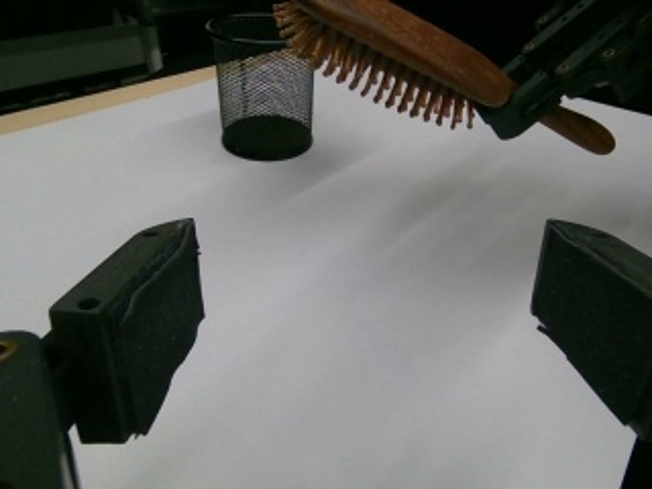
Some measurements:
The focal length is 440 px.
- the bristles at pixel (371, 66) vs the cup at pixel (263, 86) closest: The bristles
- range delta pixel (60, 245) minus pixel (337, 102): -0.211 m
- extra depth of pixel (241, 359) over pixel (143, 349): 0.149 m
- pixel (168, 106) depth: 0.467 m
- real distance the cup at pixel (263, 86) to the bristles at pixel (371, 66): 0.130 m
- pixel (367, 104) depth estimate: 0.500 m
